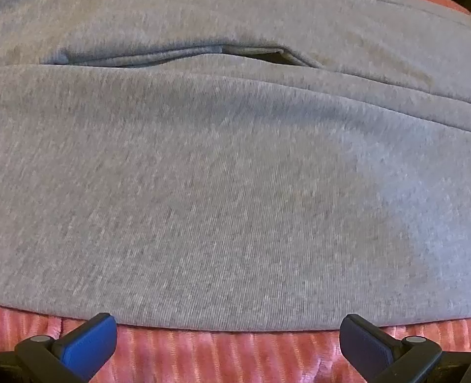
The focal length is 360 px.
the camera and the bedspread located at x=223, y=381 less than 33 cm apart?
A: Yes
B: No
A: Yes

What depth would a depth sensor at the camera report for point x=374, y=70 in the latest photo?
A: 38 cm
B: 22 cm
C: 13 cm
A: 38 cm

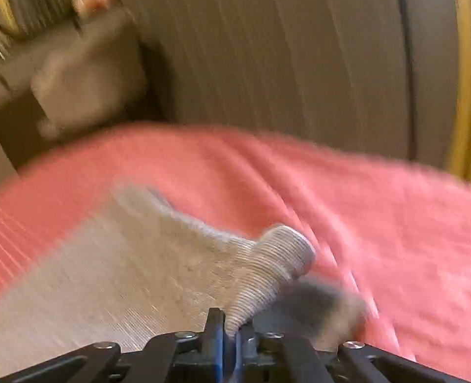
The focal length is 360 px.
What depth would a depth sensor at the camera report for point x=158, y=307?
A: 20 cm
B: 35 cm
A: 20 cm

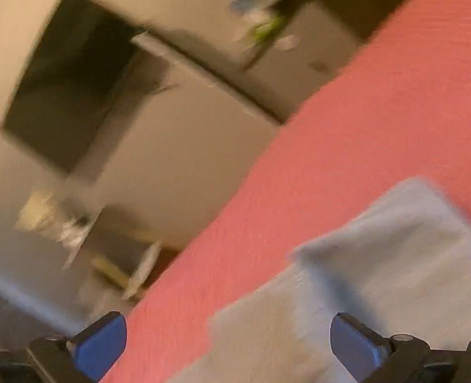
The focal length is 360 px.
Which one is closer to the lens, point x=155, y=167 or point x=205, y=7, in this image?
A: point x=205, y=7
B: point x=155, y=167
A: point x=205, y=7

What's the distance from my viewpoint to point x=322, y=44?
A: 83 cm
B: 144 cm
B: 144 cm

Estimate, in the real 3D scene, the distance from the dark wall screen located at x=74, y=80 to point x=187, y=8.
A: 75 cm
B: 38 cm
A: 75 cm

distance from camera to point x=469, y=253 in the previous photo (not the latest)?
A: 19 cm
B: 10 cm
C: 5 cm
A: 19 cm

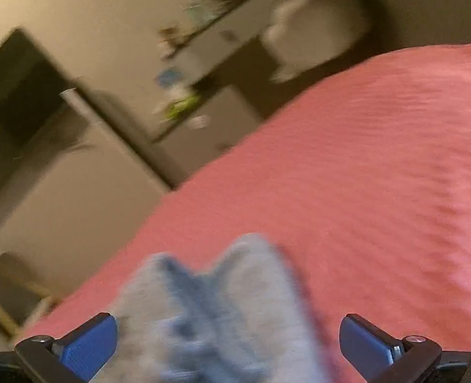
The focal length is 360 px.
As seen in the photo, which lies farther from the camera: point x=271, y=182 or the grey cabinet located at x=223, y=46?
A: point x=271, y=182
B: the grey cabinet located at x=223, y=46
B: the grey cabinet located at x=223, y=46

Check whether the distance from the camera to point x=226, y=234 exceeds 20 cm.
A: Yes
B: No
A: Yes

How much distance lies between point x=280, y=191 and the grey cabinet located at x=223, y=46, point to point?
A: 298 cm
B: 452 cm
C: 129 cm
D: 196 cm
C: 129 cm

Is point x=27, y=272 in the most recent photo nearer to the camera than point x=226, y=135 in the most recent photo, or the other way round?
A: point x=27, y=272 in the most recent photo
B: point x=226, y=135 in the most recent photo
B: point x=226, y=135 in the most recent photo

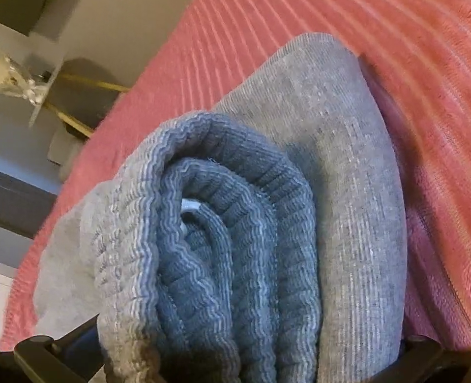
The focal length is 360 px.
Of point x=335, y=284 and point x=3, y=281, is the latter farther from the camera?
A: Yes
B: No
A: Yes

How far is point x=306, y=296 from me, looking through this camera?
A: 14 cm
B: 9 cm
B: 9 cm

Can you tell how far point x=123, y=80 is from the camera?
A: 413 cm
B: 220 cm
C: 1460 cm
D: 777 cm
B: 220 cm

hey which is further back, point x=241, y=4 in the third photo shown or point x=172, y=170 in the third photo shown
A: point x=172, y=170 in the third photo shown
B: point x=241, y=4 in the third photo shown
A: point x=172, y=170 in the third photo shown

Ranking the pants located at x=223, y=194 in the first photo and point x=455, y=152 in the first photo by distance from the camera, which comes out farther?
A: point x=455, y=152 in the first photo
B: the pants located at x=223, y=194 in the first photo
A: point x=455, y=152 in the first photo

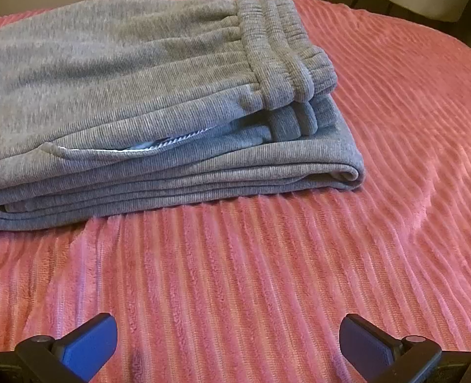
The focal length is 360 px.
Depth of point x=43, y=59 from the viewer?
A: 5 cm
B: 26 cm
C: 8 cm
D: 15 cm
B: 26 cm

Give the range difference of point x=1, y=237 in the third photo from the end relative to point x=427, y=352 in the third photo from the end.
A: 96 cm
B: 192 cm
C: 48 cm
B: 192 cm

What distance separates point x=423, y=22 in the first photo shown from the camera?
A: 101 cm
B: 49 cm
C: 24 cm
B: 49 cm

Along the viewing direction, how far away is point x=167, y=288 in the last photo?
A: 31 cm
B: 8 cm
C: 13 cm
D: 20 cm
D: 20 cm

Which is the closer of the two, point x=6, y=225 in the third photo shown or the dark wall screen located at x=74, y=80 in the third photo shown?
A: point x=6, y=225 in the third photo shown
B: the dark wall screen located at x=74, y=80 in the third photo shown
B: the dark wall screen located at x=74, y=80 in the third photo shown

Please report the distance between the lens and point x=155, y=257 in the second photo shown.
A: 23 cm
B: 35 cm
A: 23 cm

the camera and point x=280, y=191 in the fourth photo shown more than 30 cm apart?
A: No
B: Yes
B: Yes

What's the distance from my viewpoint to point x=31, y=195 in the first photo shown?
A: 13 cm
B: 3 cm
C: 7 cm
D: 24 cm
D: 24 cm

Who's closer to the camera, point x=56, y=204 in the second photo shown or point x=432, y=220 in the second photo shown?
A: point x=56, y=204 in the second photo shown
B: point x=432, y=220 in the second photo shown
B: point x=432, y=220 in the second photo shown

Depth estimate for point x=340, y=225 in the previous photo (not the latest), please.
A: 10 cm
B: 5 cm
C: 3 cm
A: 10 cm

